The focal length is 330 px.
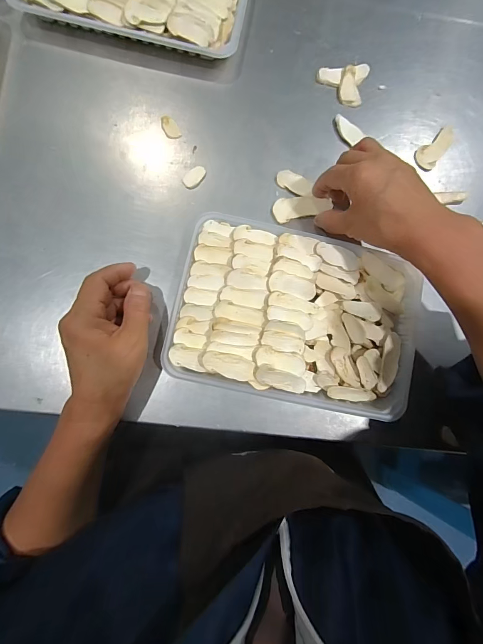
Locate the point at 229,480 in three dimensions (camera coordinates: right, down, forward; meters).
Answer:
(-0.009, 0.123, 0.266)

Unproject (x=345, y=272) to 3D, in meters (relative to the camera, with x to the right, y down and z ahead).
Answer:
(0.103, -0.050, 0.319)

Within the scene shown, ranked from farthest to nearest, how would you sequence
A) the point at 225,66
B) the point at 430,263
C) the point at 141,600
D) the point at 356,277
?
the point at 225,66 → the point at 356,277 → the point at 430,263 → the point at 141,600

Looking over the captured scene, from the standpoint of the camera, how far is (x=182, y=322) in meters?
0.306

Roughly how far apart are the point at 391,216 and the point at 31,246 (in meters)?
0.332

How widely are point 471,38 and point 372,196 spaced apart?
31.5cm

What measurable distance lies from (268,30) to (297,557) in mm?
495

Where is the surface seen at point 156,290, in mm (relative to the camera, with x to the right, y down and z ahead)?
(-84, -33, 329)

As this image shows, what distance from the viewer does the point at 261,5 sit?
1.165 ft

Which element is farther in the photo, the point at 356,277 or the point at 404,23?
the point at 404,23

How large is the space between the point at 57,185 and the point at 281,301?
258 millimetres

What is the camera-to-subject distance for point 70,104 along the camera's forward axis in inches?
13.88

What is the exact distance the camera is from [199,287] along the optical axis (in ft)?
1.009

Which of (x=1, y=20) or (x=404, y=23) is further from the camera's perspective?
(x=404, y=23)

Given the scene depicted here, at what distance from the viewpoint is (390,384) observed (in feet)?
1.059

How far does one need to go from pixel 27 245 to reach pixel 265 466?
0.302 meters

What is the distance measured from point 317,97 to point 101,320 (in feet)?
1.113

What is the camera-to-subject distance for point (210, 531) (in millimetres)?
223

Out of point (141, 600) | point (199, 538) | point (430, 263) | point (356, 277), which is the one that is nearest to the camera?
point (141, 600)

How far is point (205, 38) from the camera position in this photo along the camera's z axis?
12.78 inches

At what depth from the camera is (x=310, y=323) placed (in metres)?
0.316

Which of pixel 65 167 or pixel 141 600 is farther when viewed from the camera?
pixel 65 167

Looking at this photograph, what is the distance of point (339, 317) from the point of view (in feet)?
1.052
